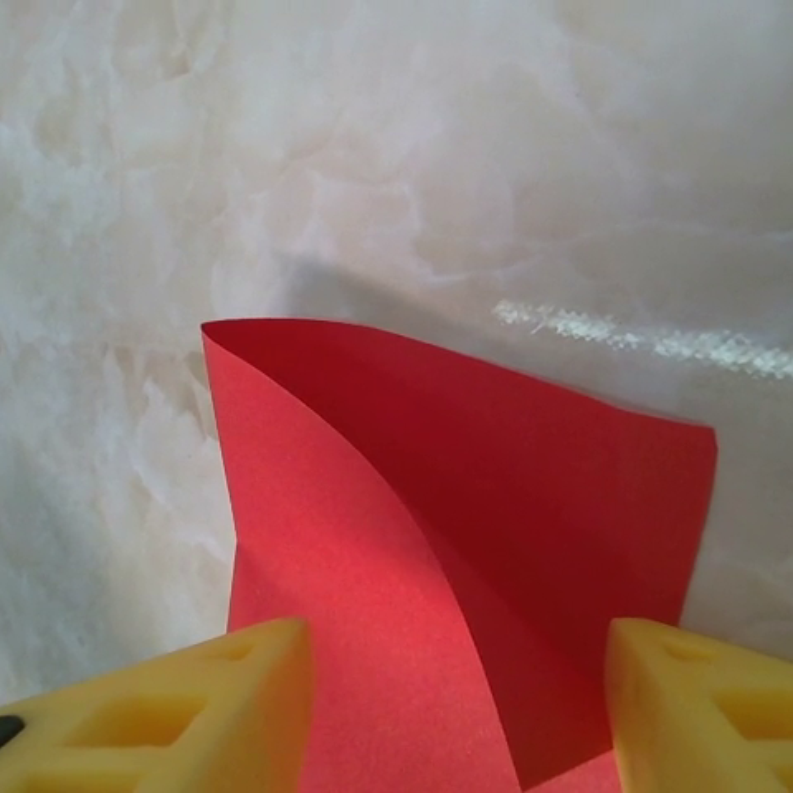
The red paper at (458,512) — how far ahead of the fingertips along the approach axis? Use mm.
The fingertips would draw even with the red paper at (458,512) after a forward move of 16 millimeters.
